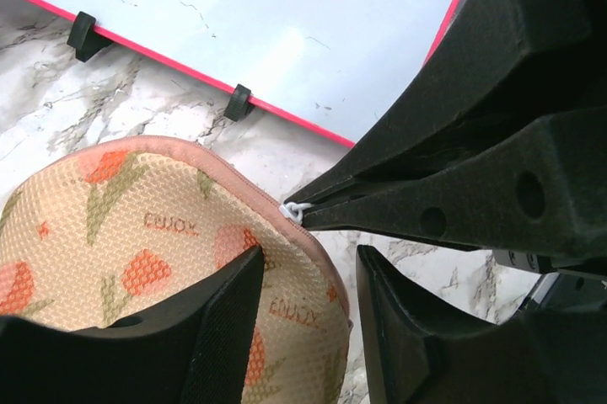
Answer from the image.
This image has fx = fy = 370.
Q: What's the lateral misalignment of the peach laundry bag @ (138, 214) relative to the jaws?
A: left: 70 mm
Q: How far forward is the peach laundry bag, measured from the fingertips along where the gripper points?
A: about 13 mm
